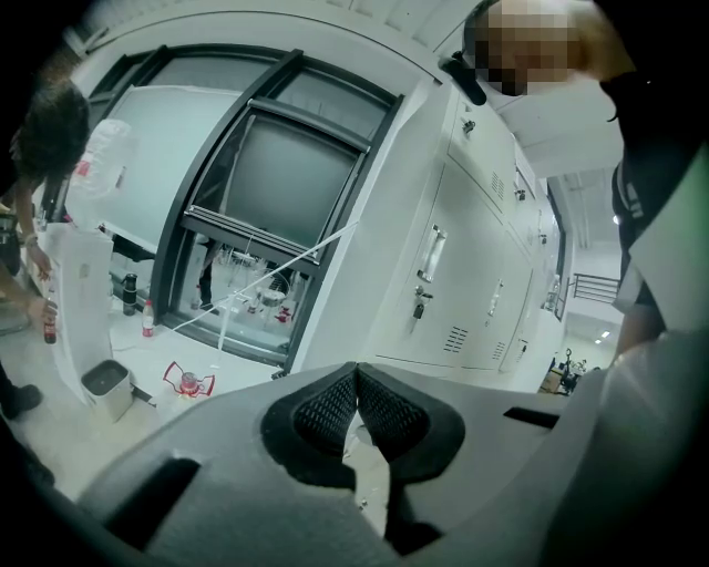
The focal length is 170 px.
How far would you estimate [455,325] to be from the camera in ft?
1.154

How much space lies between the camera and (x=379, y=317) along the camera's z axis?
0.932 feet

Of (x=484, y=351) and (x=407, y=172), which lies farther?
(x=484, y=351)

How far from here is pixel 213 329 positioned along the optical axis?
0.905 meters

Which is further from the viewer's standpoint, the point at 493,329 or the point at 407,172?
the point at 493,329

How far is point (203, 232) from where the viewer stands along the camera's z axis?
28.74 inches

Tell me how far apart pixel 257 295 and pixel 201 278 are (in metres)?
0.426

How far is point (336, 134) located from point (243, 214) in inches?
30.35

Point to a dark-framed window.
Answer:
(278, 188)

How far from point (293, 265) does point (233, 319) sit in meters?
0.691

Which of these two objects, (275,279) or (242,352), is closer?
(242,352)

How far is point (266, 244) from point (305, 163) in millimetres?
595

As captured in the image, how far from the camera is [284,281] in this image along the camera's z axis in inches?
45.19

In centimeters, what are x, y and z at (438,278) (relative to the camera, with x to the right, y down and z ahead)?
(16.9, -0.6, 31.5)

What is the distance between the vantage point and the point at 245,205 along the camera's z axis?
908 mm

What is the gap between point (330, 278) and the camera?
0.892 m

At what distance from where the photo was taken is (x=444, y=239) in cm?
30.8

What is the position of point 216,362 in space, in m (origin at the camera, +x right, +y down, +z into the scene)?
(-0.754, 0.448, 0.713)
